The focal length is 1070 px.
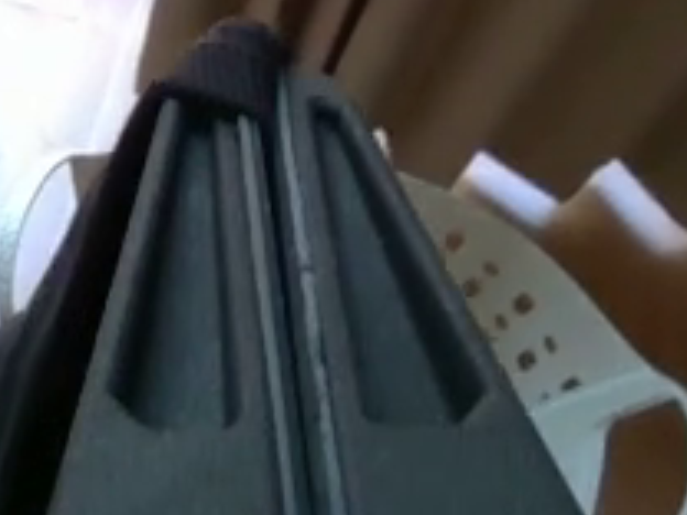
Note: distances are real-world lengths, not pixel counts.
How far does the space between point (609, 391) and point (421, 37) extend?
37.6cm

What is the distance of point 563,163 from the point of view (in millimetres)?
1179

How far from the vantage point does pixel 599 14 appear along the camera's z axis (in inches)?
39.01

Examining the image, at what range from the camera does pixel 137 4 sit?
1147mm

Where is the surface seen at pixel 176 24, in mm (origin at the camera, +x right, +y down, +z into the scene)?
(-169, -237, 1065)

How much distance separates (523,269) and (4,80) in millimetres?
562

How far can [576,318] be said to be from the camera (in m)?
0.85

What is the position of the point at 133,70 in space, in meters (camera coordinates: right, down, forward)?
(-0.225, -0.201, 1.126)

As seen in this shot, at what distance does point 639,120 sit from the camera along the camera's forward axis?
114.4 centimetres

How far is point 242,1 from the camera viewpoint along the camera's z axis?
103.5 cm

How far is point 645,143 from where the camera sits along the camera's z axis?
118.9 centimetres

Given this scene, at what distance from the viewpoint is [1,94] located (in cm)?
106.4

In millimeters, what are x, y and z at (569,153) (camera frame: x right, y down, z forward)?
(233, -111, 1165)

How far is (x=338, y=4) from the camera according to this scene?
0.98m
